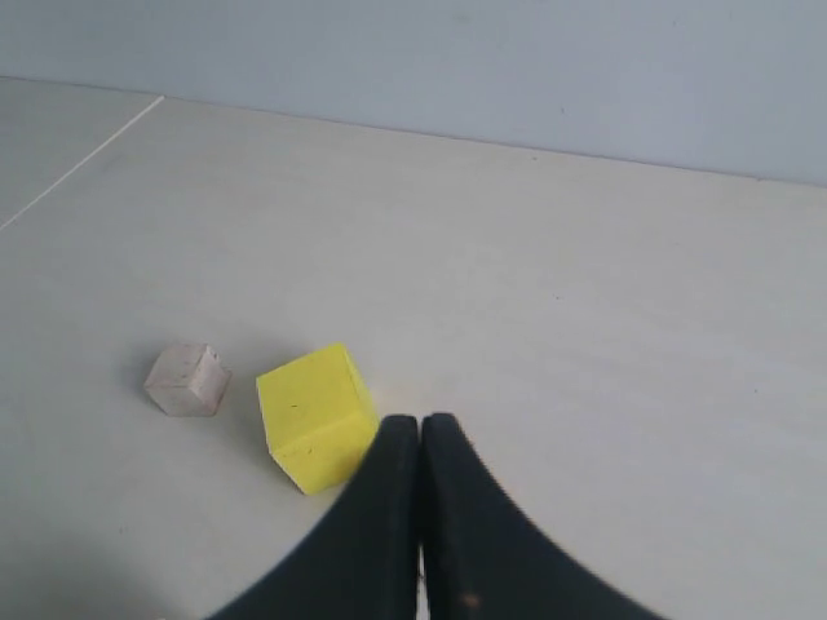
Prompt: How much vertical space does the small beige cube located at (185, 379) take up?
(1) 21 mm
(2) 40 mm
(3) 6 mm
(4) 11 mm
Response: 2

